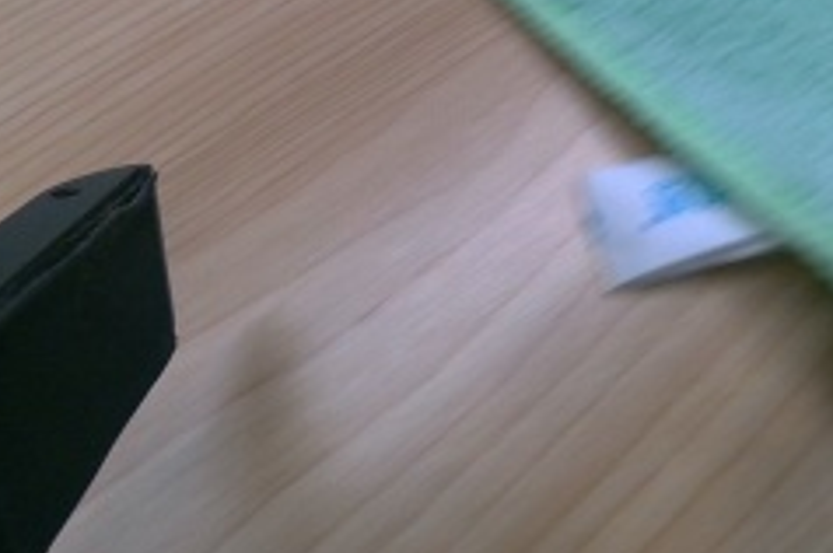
Can I get the width of the small white tag, in cm?
2.3 cm

